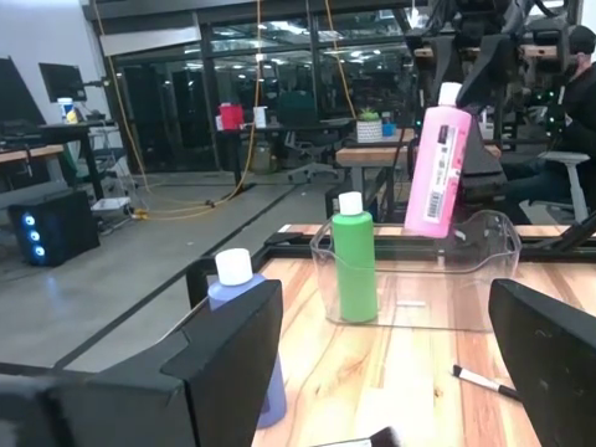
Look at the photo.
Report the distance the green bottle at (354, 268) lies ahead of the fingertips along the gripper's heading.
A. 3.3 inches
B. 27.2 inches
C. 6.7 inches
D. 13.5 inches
D.
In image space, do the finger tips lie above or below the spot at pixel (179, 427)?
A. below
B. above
B.
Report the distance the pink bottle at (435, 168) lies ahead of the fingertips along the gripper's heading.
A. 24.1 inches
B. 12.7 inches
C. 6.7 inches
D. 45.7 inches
B.
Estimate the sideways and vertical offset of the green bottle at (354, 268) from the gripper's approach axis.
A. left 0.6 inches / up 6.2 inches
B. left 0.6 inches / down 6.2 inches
B.
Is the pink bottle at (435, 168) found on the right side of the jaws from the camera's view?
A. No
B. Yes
B.
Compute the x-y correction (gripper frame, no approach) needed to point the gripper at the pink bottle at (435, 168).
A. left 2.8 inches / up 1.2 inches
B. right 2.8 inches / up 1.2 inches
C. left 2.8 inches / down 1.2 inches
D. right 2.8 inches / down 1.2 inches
D.
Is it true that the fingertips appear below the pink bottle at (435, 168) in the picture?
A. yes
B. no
A.
